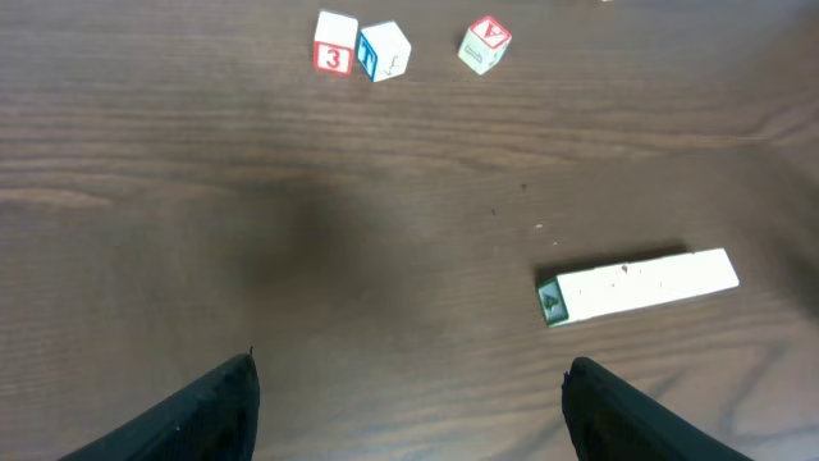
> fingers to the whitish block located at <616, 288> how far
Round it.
About 0.23 meters.
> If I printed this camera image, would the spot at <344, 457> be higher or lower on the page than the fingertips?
Lower.
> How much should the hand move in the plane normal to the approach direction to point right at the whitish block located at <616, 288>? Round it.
Right: 0.14 meters; down: 0.09 meters.
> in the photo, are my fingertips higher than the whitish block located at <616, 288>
No.
